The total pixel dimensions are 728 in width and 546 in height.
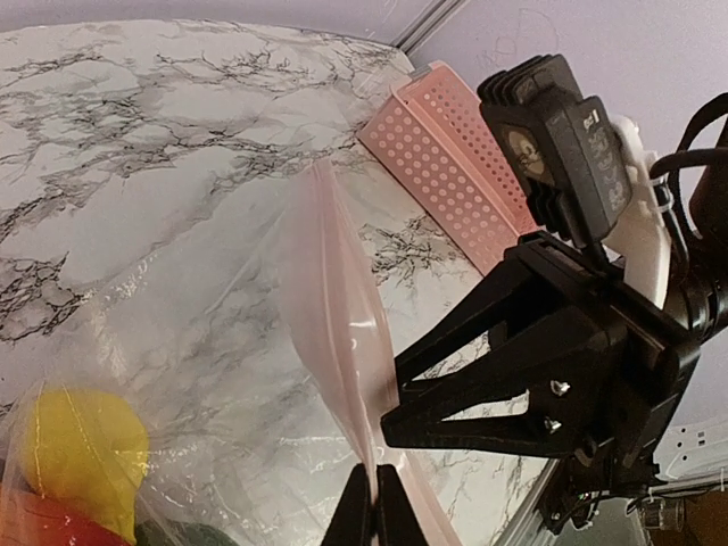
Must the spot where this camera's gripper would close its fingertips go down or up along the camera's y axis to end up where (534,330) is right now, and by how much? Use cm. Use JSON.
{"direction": "up", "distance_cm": 3.6}

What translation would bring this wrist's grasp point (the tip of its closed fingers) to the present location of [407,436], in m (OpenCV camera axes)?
(0.012, 0.003, 0.037)

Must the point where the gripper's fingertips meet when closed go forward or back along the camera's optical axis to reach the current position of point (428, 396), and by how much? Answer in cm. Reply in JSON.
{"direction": "forward", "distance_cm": 3.3}

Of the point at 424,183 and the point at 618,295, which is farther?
the point at 424,183

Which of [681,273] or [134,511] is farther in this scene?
[134,511]

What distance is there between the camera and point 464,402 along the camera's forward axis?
0.400ft

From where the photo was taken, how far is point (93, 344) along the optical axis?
0.207 meters

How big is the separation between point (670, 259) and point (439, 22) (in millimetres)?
661

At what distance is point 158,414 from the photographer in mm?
218

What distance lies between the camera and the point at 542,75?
0.090 m

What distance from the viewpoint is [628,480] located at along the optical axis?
0.356 metres

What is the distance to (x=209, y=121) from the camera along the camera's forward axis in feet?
1.073

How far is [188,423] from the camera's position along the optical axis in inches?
8.99

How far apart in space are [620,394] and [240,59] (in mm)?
468

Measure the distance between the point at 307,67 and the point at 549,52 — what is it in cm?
38.7

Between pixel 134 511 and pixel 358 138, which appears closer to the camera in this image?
pixel 134 511

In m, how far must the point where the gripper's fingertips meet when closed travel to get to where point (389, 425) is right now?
0.035

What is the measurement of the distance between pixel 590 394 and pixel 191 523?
0.246 m

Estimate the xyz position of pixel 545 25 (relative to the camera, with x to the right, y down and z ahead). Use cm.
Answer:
(28.4, -41.6, 48.8)

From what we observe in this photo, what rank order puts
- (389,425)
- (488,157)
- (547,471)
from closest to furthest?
(389,425) < (547,471) < (488,157)

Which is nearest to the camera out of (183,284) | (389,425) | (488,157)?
(389,425)

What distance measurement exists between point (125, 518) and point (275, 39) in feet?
1.752

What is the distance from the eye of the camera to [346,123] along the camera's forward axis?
17.49 inches

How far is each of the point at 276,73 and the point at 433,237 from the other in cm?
27.8

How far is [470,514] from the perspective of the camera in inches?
13.26

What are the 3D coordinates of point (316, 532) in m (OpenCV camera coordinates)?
(-0.041, 0.192, 0.247)

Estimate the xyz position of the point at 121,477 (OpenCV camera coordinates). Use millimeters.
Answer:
(-157, 123, 184)
